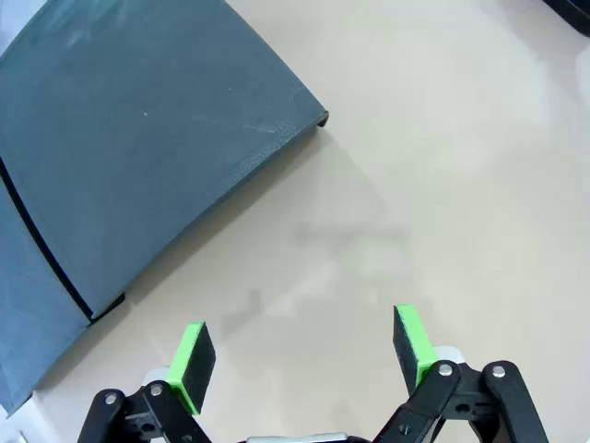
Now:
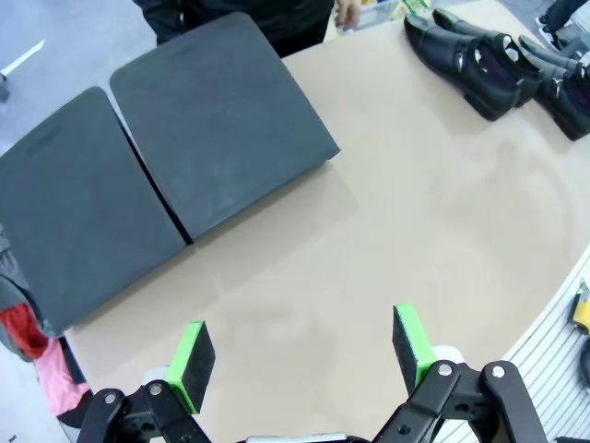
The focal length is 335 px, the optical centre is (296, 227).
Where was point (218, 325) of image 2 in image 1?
hidden
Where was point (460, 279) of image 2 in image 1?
[562, 322]
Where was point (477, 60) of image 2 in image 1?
out of view
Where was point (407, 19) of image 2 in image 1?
out of view
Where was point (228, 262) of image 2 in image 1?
[174, 325]
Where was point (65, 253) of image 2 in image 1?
out of view
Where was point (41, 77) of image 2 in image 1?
hidden
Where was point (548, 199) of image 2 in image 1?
out of view
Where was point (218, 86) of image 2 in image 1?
[94, 50]
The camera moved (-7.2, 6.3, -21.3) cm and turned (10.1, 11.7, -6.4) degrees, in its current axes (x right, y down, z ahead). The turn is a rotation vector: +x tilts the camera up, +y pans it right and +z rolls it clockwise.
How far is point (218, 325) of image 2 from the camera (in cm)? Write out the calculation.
Match in image 1: hidden, so can't triangulate
Depth by eye: about 40.6 cm
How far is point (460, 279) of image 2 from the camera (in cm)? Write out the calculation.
Match in image 1: (562, 322)
Lens distortion: too large to triangulate
Depth by eye: about 43.8 cm
